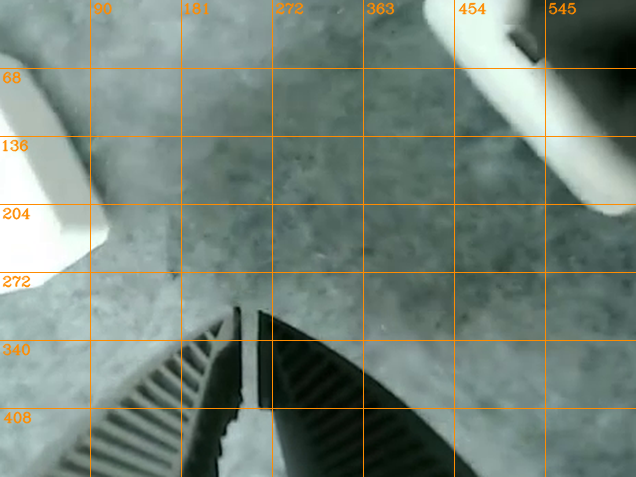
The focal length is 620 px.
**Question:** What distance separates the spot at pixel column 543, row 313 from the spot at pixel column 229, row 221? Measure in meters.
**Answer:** Around 0.070 metres

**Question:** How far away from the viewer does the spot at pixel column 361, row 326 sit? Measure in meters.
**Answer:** Around 0.136 metres

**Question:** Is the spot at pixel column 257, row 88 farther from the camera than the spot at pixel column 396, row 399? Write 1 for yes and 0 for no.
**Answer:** 1

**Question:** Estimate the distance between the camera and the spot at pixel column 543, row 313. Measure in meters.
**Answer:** Around 0.126 metres

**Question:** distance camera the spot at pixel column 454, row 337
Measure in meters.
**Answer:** Around 0.132 metres

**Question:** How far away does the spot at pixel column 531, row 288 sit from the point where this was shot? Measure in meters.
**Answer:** Around 0.126 metres

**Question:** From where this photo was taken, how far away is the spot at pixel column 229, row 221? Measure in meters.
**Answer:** Around 0.141 metres

